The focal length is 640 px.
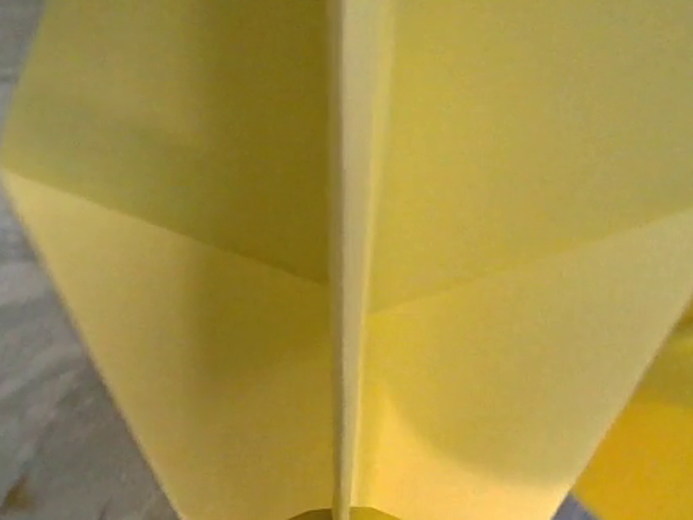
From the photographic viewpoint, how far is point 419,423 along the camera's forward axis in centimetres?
7.1

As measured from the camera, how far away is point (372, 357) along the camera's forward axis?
6.5cm

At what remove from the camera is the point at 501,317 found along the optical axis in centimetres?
6.4

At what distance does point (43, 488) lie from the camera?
74mm

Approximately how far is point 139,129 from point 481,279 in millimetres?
35

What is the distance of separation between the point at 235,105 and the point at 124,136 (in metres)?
0.011

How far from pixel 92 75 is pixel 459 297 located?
4.1 centimetres

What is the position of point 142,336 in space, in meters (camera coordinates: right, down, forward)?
(-0.022, 0.008, 0.068)

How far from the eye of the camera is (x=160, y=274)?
63mm

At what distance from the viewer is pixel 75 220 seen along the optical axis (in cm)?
6.0

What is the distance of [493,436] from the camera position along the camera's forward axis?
0.244 ft

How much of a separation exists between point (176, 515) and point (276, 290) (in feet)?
0.148

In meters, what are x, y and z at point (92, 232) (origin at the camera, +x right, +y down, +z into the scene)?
(-0.024, -0.003, 0.061)

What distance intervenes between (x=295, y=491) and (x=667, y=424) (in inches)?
1.87

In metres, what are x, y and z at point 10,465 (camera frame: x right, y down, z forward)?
(-0.039, 0.024, 0.071)

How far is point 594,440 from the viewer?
0.080 metres

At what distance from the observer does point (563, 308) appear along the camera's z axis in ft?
0.214

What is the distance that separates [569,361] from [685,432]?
0.022 metres
